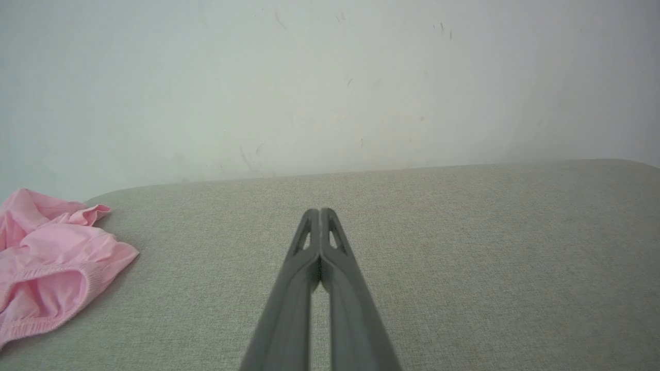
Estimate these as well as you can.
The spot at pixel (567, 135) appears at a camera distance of 23.0 in.
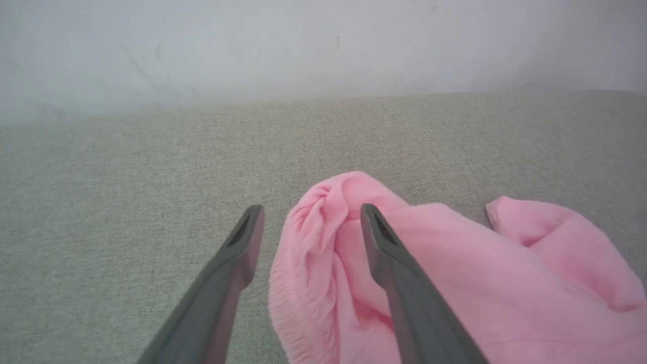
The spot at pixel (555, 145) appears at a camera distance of 10.2 in.
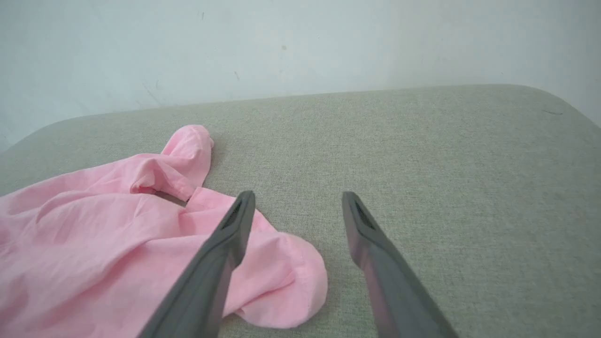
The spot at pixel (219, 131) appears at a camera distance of 13.1 in.
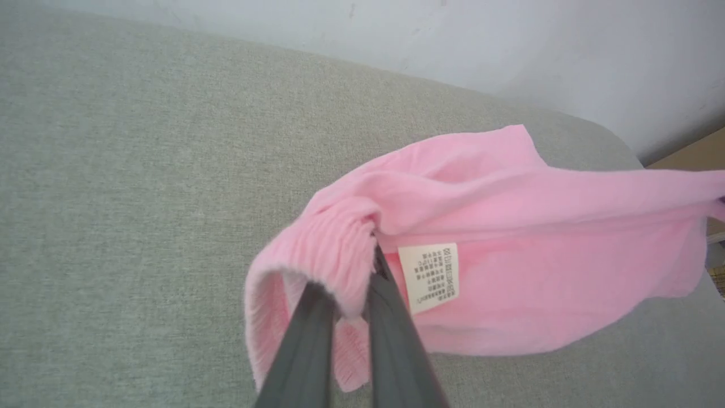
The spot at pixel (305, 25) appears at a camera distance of 16.3 in.
